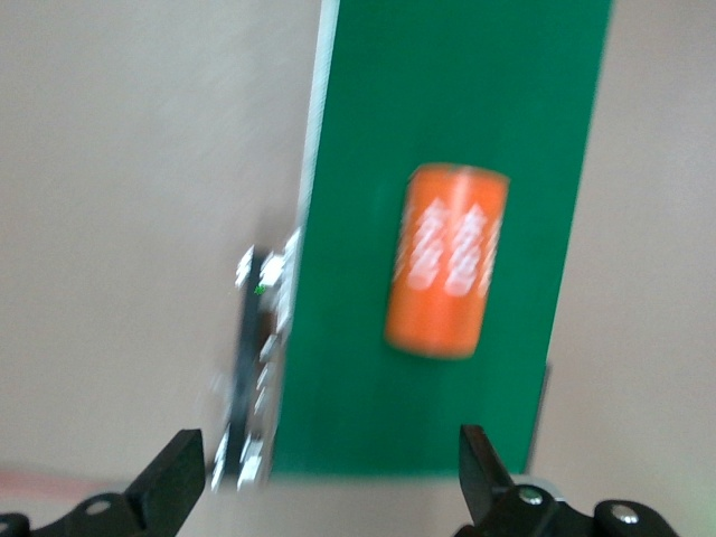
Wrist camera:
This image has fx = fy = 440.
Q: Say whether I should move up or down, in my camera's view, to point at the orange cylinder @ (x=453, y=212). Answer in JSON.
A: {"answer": "up"}
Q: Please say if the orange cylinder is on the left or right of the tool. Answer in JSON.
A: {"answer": "right"}
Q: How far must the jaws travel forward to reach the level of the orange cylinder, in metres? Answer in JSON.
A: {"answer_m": 0.049}
